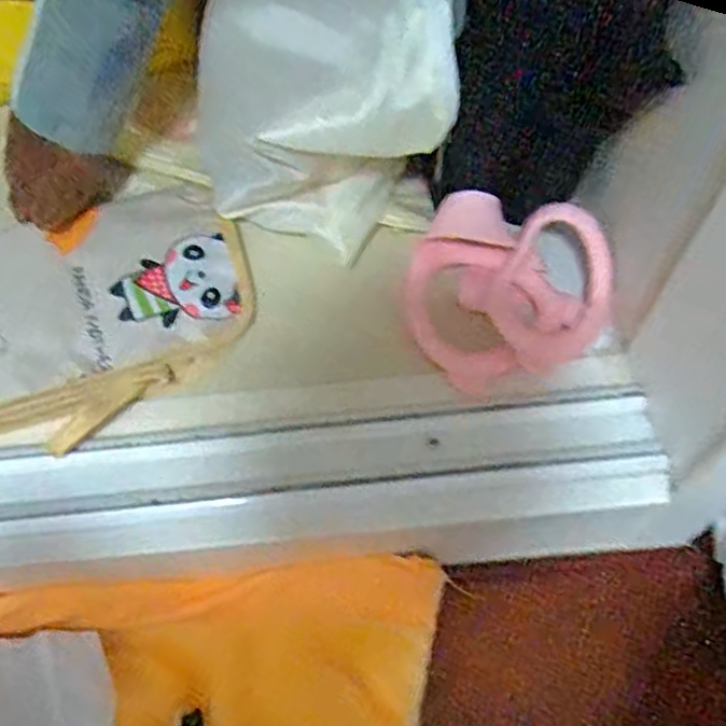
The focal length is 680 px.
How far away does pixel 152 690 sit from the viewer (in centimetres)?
41.6

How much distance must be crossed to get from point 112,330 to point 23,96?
17.1 cm

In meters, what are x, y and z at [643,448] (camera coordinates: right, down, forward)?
(0.170, 0.052, 0.421)

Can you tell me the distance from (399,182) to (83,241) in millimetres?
238

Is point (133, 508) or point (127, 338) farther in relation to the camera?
point (127, 338)

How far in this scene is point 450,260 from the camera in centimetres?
46.6

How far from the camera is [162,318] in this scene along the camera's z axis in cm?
46.0

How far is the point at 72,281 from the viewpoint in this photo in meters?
0.461

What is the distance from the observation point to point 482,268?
0.462m

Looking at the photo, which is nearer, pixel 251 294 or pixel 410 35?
pixel 410 35

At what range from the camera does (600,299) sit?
458mm

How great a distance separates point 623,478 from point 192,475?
0.259 meters

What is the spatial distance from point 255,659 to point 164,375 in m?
0.190

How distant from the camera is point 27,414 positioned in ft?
1.367

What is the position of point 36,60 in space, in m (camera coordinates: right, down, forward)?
(-0.217, -0.200, 0.447)

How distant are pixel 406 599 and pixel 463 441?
107mm

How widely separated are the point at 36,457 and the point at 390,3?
34.5cm

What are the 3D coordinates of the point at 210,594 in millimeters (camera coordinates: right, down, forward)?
(-98, 149, 432)

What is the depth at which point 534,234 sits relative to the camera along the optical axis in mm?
461

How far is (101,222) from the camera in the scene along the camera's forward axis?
49.1 cm

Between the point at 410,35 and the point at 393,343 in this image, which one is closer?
the point at 410,35
